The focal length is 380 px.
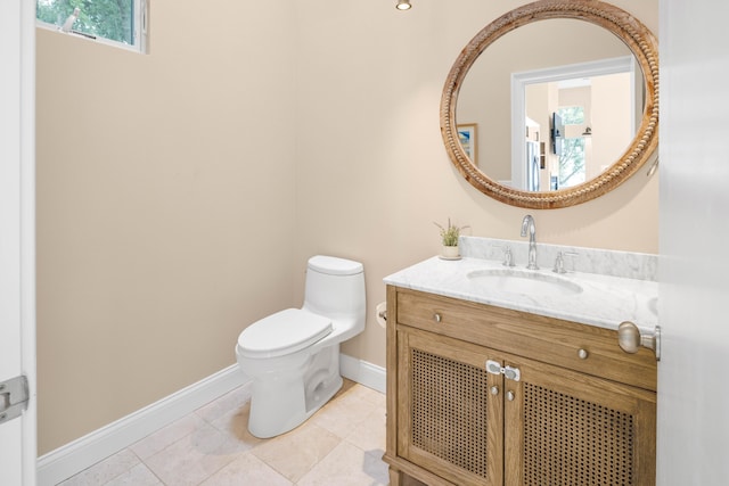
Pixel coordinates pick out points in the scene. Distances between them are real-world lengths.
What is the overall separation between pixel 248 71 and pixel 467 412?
2.17m

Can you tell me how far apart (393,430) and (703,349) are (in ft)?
4.91

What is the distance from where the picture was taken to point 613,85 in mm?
1572

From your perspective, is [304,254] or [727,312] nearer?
[727,312]

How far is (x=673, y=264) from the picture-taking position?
0.45 metres

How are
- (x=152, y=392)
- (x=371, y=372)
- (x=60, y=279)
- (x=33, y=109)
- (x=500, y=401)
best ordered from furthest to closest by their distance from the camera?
1. (x=371, y=372)
2. (x=152, y=392)
3. (x=60, y=279)
4. (x=500, y=401)
5. (x=33, y=109)

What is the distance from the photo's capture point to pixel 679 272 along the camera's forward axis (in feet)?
1.30

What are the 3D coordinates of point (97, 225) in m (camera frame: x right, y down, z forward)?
(-1.20, -0.08, 1.73)

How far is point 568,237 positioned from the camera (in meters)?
1.71

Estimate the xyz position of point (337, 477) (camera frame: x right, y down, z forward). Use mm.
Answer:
(-117, 1024, 1673)

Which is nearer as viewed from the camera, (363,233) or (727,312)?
(727,312)

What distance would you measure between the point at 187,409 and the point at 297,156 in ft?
5.51

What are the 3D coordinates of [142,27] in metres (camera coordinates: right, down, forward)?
(-1.07, -1.04, 1.84)

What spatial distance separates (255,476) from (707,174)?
1.90m

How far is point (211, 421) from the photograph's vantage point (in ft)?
6.72

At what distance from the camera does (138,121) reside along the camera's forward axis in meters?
1.83

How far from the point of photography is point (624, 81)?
5.08 feet

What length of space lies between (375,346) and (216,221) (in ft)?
3.95

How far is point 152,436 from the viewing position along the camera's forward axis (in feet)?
6.32

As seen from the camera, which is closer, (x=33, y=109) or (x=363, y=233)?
(x=33, y=109)

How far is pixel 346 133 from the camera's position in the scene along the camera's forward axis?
236 cm

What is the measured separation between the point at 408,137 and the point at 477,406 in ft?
4.60

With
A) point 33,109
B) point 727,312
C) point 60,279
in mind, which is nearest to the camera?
point 727,312
